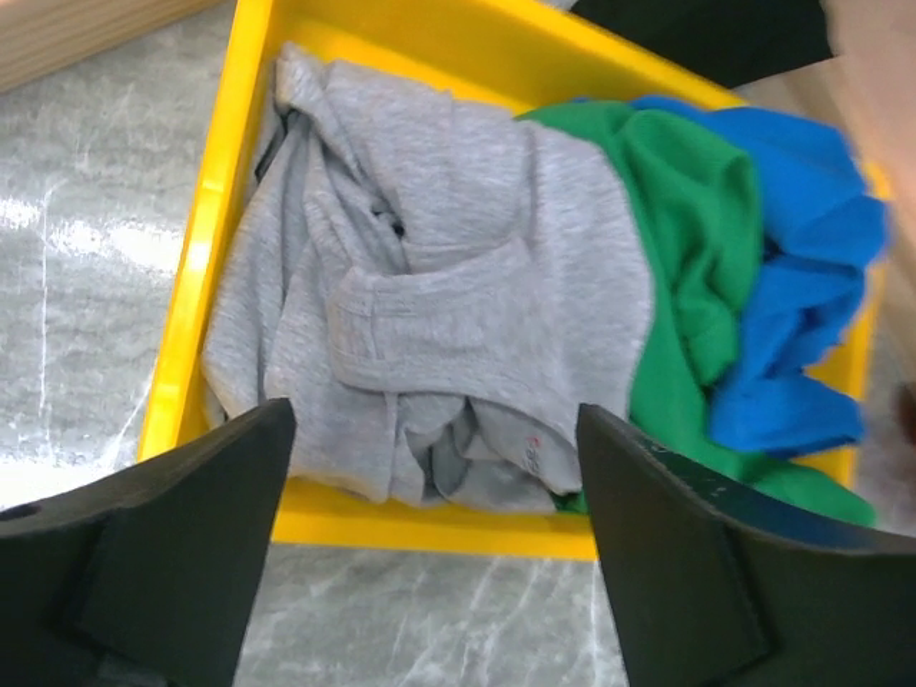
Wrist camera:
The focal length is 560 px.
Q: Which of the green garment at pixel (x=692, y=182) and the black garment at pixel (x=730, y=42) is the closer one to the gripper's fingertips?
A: the green garment
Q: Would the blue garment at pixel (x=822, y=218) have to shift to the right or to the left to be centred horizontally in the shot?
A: left
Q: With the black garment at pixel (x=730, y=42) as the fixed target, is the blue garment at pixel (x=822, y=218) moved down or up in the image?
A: up
